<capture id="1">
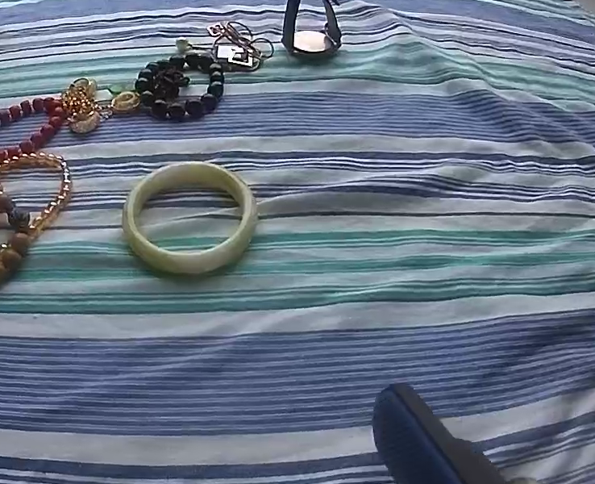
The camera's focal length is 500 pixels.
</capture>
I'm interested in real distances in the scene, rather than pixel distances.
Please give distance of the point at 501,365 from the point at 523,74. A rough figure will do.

32 cm

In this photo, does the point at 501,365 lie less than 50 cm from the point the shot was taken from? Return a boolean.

True

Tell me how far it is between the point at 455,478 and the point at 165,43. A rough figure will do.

42 cm

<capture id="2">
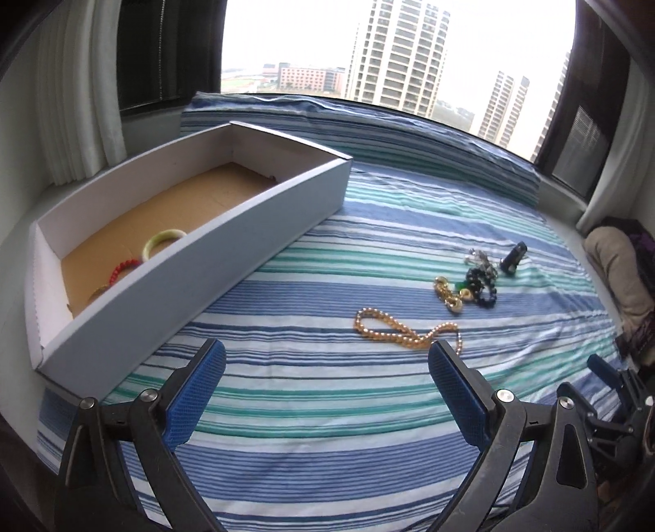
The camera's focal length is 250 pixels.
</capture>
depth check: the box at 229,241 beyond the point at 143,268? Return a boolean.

True

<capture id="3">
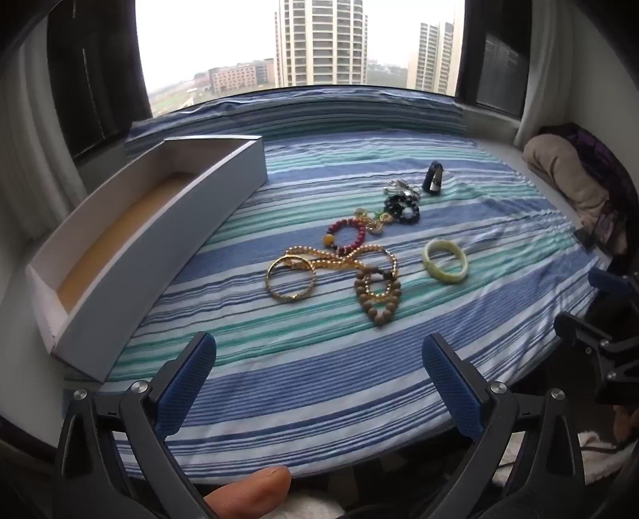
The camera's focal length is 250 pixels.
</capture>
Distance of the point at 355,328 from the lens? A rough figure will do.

28 cm

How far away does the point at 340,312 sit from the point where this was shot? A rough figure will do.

30 cm

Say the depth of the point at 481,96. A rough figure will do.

81 cm

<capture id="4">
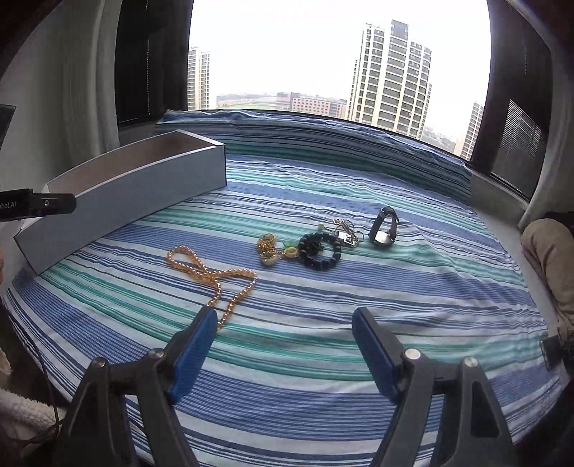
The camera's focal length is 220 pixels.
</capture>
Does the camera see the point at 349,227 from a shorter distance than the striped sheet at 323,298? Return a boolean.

False

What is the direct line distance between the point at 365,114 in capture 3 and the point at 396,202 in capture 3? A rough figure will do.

44 cm

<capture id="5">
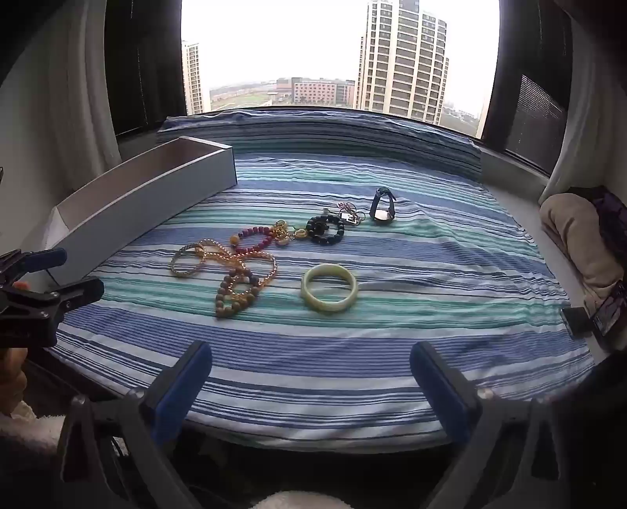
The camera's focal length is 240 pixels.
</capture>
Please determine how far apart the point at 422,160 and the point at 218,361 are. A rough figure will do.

81 cm

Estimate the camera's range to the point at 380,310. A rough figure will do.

31 cm

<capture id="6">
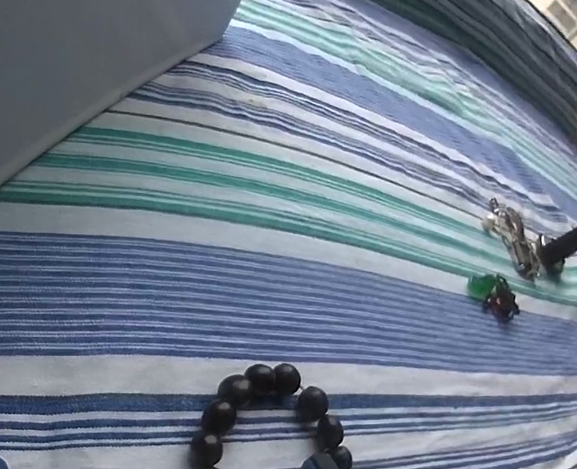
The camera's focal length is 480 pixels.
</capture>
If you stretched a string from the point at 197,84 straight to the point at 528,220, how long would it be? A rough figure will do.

35 cm

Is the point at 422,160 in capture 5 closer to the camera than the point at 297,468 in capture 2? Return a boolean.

False

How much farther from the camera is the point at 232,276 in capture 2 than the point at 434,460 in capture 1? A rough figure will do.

19 cm

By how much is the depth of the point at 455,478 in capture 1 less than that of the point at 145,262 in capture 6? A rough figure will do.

10 cm

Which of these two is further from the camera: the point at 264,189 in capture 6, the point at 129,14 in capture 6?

The point at 264,189 in capture 6

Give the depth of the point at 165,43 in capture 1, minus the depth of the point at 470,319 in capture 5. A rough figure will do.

11 cm

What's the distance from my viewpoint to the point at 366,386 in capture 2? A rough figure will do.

24 cm

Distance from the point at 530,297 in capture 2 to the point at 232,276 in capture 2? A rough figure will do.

52 cm

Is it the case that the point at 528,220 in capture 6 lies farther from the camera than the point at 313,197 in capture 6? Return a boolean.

True

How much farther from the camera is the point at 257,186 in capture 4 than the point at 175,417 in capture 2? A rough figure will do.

43 cm

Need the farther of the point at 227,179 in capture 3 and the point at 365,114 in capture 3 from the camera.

The point at 365,114 in capture 3

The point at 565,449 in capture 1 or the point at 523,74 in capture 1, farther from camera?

The point at 523,74 in capture 1

